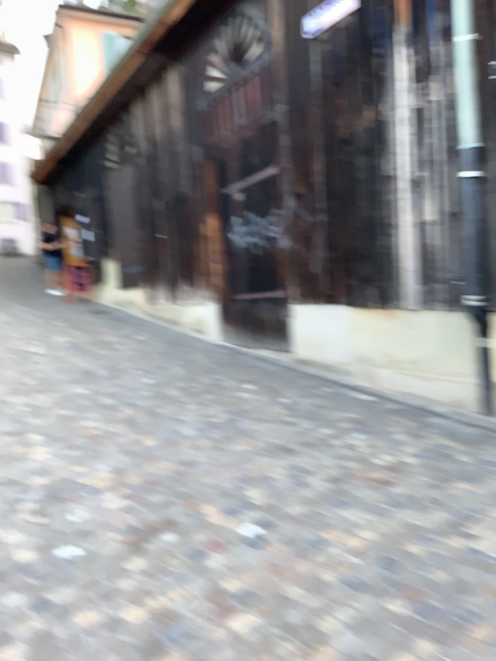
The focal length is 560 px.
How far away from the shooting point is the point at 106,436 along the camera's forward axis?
13.4 ft

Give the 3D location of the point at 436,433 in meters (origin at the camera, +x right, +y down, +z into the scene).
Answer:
(1.33, 0.77, 3.90)

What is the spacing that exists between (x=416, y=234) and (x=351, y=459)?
2042mm

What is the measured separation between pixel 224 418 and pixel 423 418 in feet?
5.09

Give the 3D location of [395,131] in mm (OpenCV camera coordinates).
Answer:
(1250, -1616, 4691)

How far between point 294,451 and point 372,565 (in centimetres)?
137

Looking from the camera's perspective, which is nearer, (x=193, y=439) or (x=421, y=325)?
(x=193, y=439)

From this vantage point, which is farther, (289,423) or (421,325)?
(421,325)

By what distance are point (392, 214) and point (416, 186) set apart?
1.10ft

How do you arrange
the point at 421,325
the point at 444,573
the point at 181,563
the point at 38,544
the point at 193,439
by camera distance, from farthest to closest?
the point at 421,325 > the point at 193,439 > the point at 38,544 > the point at 181,563 > the point at 444,573

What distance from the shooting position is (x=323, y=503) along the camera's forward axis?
294cm

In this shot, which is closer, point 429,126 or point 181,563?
point 181,563

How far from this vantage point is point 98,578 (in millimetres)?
2348

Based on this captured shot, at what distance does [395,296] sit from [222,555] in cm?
300

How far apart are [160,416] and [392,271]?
2.33m

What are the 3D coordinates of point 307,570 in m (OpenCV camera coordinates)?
(0.25, 1.04, 2.34)

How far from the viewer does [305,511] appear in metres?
2.86

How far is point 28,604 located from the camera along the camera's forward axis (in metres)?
2.18

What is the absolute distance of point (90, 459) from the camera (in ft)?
12.0

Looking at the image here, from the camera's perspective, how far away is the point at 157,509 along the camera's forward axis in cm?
297

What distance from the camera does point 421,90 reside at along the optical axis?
4.41 metres

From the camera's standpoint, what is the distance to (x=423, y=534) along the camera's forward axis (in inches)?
102

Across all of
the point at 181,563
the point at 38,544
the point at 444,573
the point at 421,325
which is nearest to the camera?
the point at 444,573
